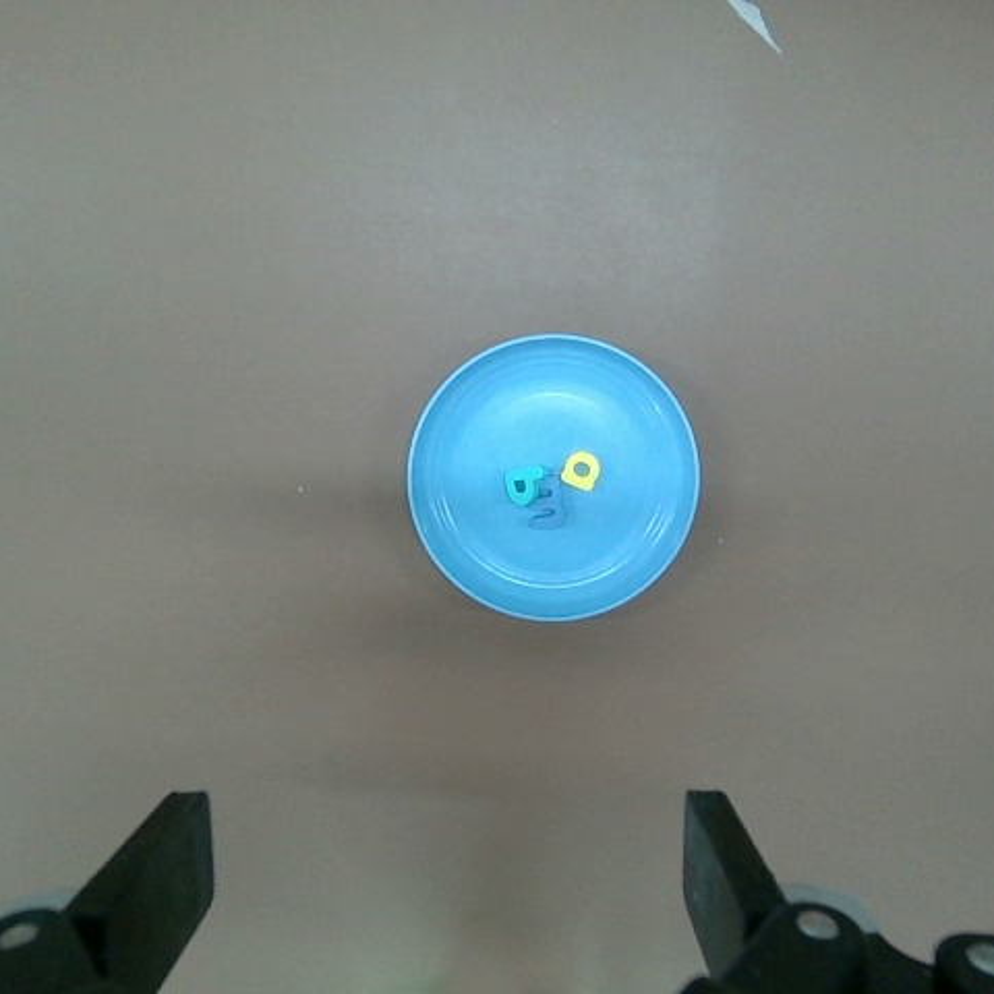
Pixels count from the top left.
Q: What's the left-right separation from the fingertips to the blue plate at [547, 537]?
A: right 4.2 cm
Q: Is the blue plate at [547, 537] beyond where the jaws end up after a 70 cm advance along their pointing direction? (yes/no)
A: no
